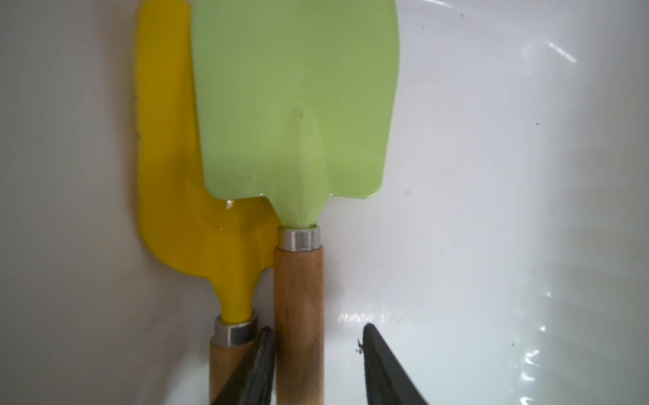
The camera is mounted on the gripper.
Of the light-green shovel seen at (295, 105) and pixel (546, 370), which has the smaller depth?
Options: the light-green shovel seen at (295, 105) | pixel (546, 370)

the light-green shovel seen at (295, 105)

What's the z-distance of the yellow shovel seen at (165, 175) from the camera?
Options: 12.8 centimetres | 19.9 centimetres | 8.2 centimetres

8.2 centimetres

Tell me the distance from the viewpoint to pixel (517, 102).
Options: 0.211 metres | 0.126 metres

0.126 metres

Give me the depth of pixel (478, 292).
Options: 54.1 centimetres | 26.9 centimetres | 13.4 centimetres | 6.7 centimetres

13.4 centimetres

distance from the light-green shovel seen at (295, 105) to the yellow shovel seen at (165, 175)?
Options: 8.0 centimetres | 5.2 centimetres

5.2 centimetres

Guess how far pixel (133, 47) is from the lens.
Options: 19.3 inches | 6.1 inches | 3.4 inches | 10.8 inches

3.4 inches

